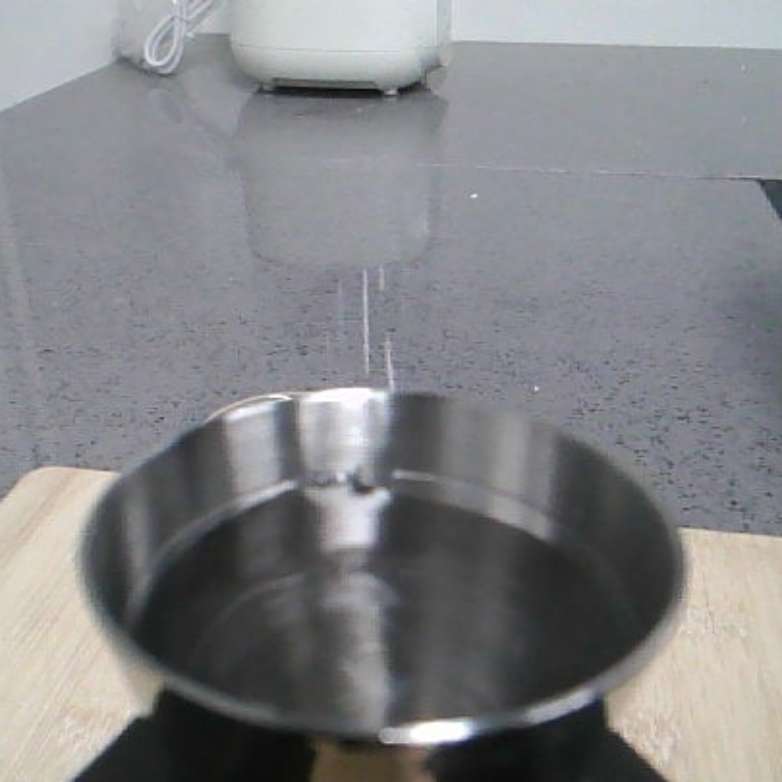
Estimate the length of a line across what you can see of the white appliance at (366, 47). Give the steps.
Actual size ≈ 21.0 cm
Endpoints: (232, 47), (448, 47)
Size in the image = 448 - 232 = 216 px
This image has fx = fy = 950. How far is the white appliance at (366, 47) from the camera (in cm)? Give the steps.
Depth = focal length × actual size / size in the image = 950 × 21.0 / 216 = 92.4 cm
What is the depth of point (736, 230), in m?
0.58
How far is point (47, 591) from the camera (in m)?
0.26
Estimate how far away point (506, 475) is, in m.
0.10
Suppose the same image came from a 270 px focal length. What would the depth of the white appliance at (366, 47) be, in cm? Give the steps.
Depth = focal length × actual size / size in the image = 270 × 21.0 / 216 = 26.2 cm
